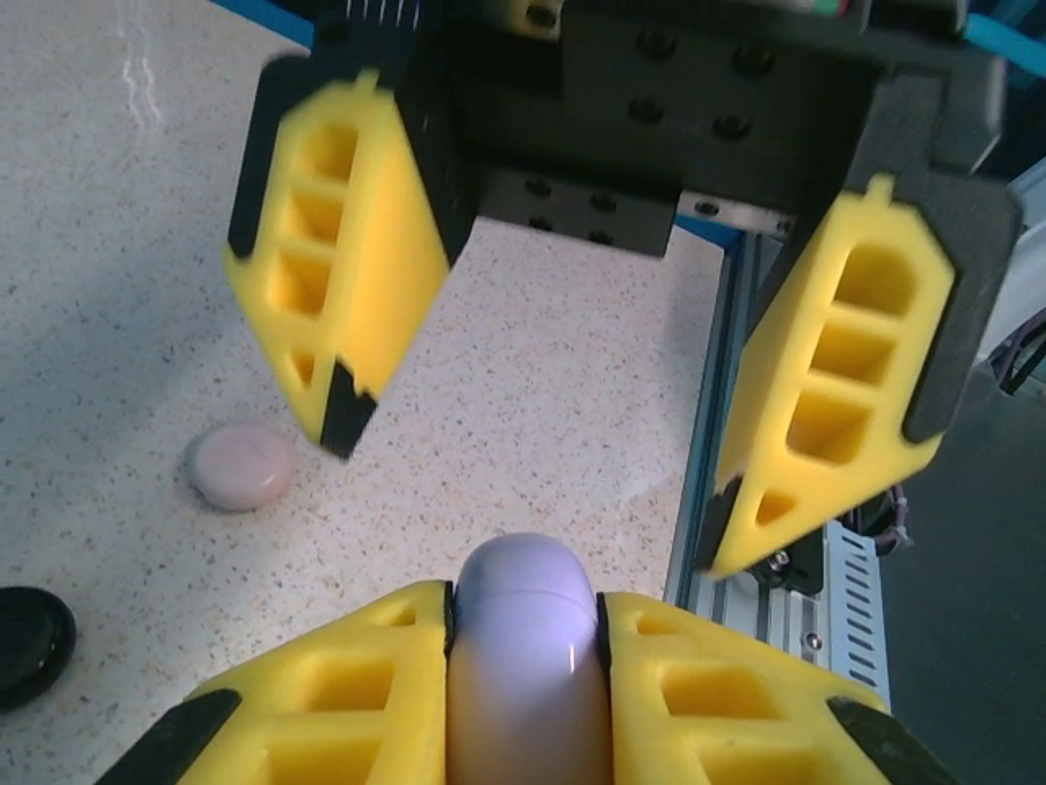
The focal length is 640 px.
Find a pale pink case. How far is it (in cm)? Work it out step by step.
Pixel: (241, 466)
Opposite edges: (234, 422), (246, 511)
Size in the image = sqrt((246 - 234)**2 + (511 - 422)**2) = 90 px
Actual size ~ 4.7 cm
Distance = focal length * actual size / size in the image = 640 * 4.7 / 90 = 33.4 cm
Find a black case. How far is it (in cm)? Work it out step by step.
Pixel: (25, 641)
Opposite edges: (38, 589), (38, 695)
Size in the image = 695 - 589 = 106 px
Actual size ~ 4.1 cm
Distance = focal length * actual size / size in the image = 640 * 4.1 / 106 = 24.8 cm
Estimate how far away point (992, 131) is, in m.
0.09
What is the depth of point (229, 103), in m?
0.53
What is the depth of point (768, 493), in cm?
9.8
